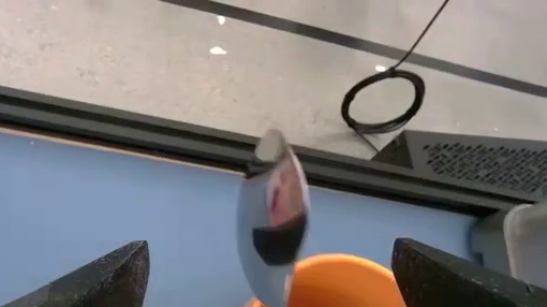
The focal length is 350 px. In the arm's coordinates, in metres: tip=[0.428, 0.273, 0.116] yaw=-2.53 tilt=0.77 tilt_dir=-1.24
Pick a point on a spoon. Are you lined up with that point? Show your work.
Spoon: at (284, 220)
Going straight down, the gripper lands at: (268, 255)
Offset right in the picture ≈ -0.006 m (measured parallel to the ground, though from here the point appears right of the landing spot)
Offset up in the picture ≈ 0.002 m
Picture right, in the arm's axes = (cos(yaw), sin(yaw)) = (cos(-2.53), sin(-2.53)) = (-0.819, -0.574)
Picture up, in the arm's axes = (-sin(yaw), cos(yaw)) = (0.574, -0.819)
Move = offset right × picture right + offset up × picture up = -0.006 × (-0.819, -0.574) + 0.002 × (0.574, -0.819) = (0.006, 0.002) m
Target = tip + move = (0.428, 0.273) + (0.006, 0.002) = (0.434, 0.275) m
Distance to move = √(0.006² + 0.002²) = 0.006 m
Lined up (within 0.02 m)? 0.006 < 0.02, so yes
